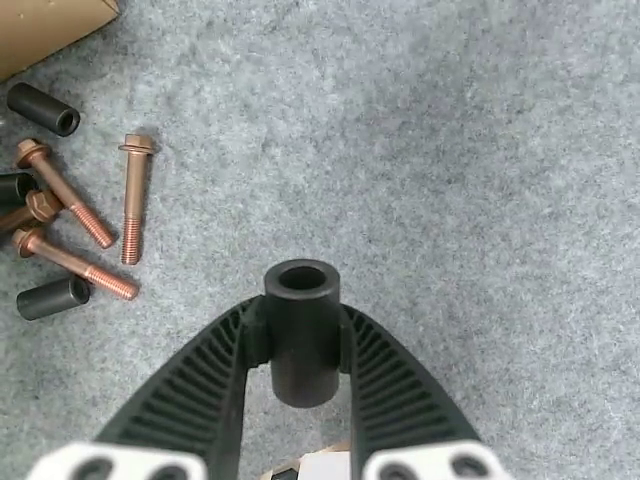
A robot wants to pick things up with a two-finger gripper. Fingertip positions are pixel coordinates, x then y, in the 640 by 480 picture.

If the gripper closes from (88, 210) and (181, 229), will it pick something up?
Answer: No

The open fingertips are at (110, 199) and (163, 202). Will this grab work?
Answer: Yes

